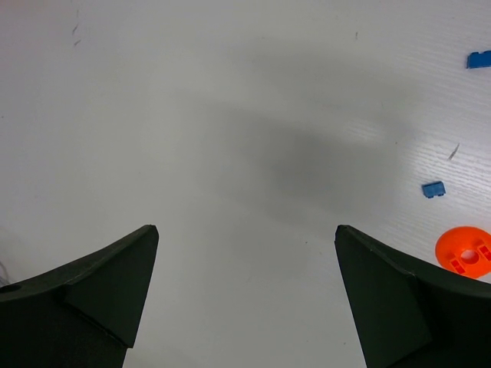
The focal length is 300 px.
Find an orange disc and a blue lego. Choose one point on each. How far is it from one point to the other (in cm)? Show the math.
Orange disc: pixel (462, 249), depth ≈ 26.1 cm
Blue lego: pixel (432, 189), depth ≈ 26.2 cm
Gap across the image ≈ 5.8 cm
Depth gap = 26.2 - 26.1 = 0.1 cm
Straight-line distance = sqrt(gap across the image^2 + depth gap^2) = sqrt(5.8^2 + 0.1^2) = 5.8 cm
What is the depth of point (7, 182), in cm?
52.2
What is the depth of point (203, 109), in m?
0.343
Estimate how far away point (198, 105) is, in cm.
34.5
